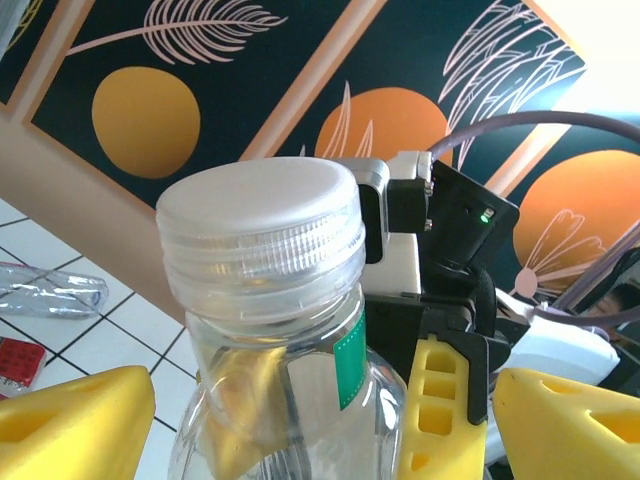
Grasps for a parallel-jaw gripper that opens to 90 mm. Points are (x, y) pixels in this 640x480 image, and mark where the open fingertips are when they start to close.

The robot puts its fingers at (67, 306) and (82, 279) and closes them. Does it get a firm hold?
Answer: Yes

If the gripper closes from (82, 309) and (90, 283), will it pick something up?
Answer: Yes

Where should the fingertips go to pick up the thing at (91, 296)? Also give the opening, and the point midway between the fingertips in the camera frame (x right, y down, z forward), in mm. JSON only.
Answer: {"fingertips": [[59, 279], [108, 317]], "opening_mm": 85, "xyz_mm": [-319, 77, 535]}

